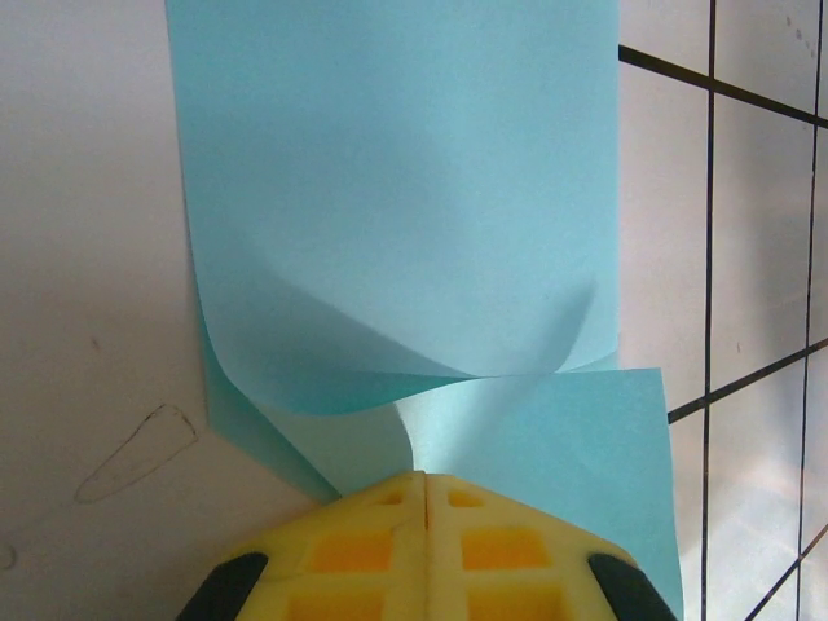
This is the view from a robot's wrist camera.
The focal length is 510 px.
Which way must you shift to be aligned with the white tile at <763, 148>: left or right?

I'm going with right.

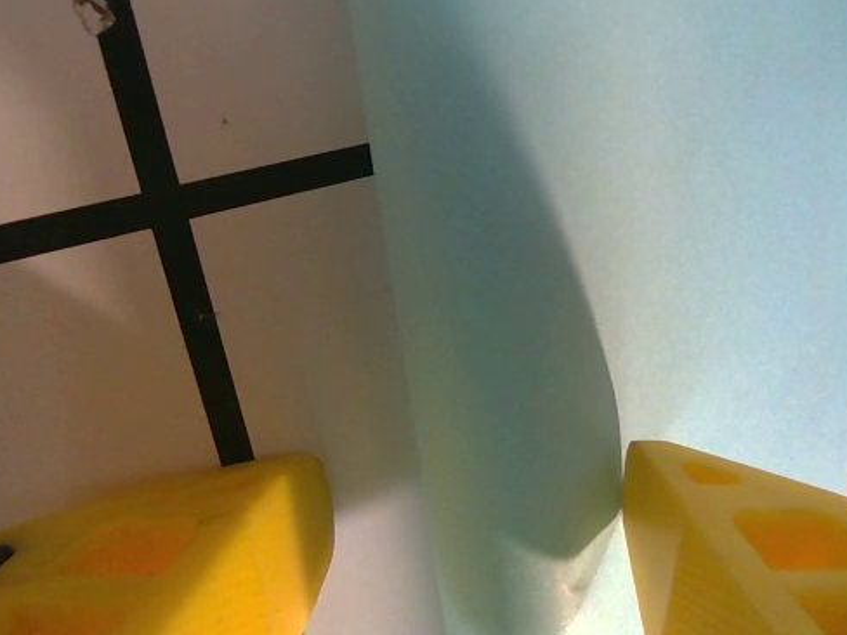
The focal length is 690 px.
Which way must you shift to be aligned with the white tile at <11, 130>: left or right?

I'm going with left.

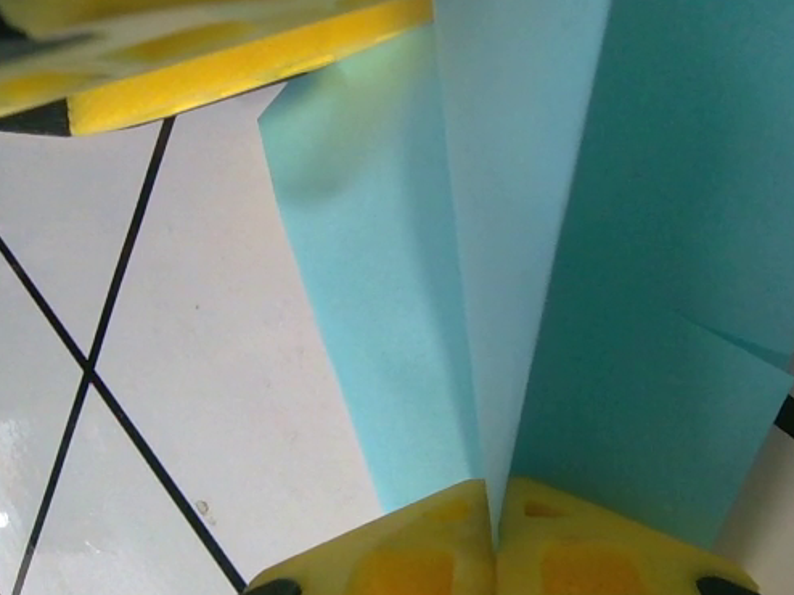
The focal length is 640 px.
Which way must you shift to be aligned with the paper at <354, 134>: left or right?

I'm going with left.

